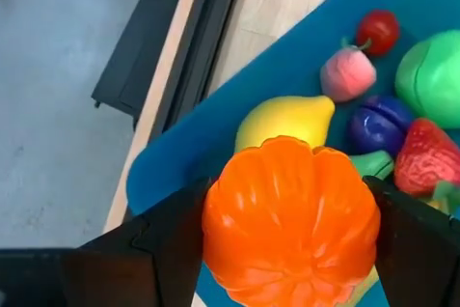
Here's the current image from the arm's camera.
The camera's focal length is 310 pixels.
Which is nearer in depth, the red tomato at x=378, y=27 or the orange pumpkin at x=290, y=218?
orange pumpkin
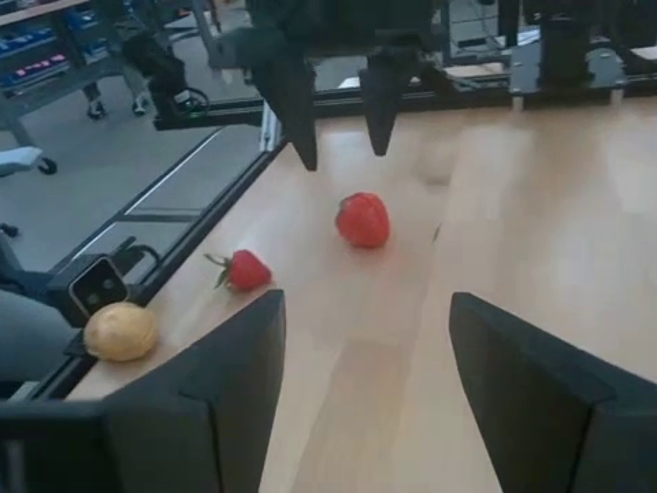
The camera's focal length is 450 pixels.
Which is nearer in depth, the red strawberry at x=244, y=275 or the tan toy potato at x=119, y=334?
tan toy potato
